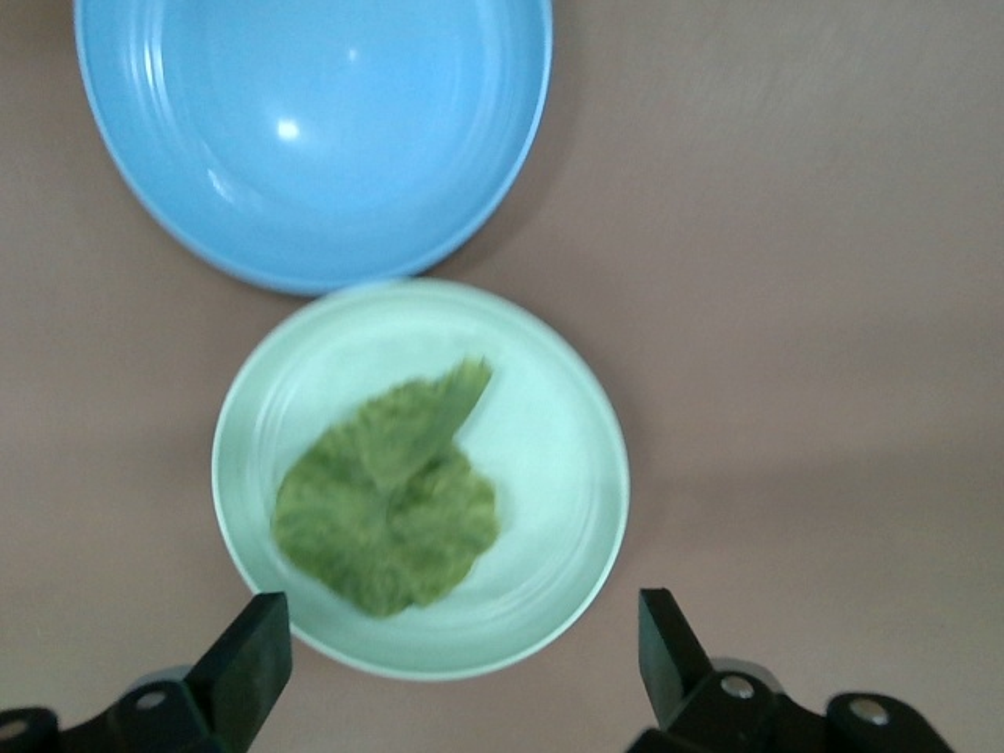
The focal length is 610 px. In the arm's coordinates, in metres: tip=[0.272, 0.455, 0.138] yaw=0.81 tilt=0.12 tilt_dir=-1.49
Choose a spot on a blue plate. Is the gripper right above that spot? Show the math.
Blue plate: pixel (312, 127)
Spot straight below the gripper: (502, 446)
Error right in the picture ≈ -0.085 m
Error up in the picture ≈ 0.149 m
Picture right, in the arm's axes = (cos(yaw), sin(yaw)) = (cos(0.81), sin(0.81)) = (0.689, 0.724)
Picture up, in the arm's axes = (-sin(yaw), cos(yaw)) = (-0.724, 0.689)
Move = error right × picture right + error up × picture up = -0.085 × (0.689, 0.724) + 0.149 × (-0.724, 0.689) = (-0.166, 0.041) m
Target = tip + move = (0.272, 0.455) + (-0.166, 0.041) = (0.106, 0.496) m
Length of the move = √((-0.166)² + 0.041²) = 0.171 m
Lined up (within 0.02 m)? 0.171 ≥ 0.02, so no
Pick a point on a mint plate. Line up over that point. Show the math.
Mint plate: pixel (549, 471)
Spot straight below the gripper: (502, 446)
Error right in the picture ≈ 0.023 m
Error up in the picture ≈ -0.011 m
Picture right, in the arm's axes = (cos(yaw), sin(yaw)) = (cos(0.81), sin(0.81)) = (0.689, 0.724)
Picture up, in the arm's axes = (-sin(yaw), cos(yaw)) = (-0.724, 0.689)
Move = error right × picture right + error up × picture up = 0.023 × (0.689, 0.724) + (-0.011) × (-0.724, 0.689) = (0.024, 0.009) m
Target = tip + move = (0.272, 0.455) + (0.024, 0.009) = (0.296, 0.464) m
Length of the move = √(0.024² + 0.009²) = 0.026 m
Lined up before the move (within 0.02 m)? 0.026 ≥ 0.02, so no
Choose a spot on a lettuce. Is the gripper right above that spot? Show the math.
Lettuce: pixel (391, 502)
Spot straight below the gripper: (502, 446)
Error right in the picture ≈ -0.053 m
Error up in the picture ≈ -0.026 m
Picture right, in the arm's axes = (cos(yaw), sin(yaw)) = (cos(0.81), sin(0.81)) = (0.689, 0.724)
Picture up, in the arm's axes = (-sin(yaw), cos(yaw)) = (-0.724, 0.689)
Move = error right × picture right + error up × picture up = -0.053 × (0.689, 0.724) + (-0.026) × (-0.724, 0.689) = (-0.018, -0.056) m
Target = tip + move = (0.272, 0.455) + (-0.018, -0.056) = (0.254, 0.399) m
Length of the move = √((-0.018)² + (-0.056)²) = 0.059 m
Lined up (within 0.02 m)? 0.059 ≥ 0.02, so no
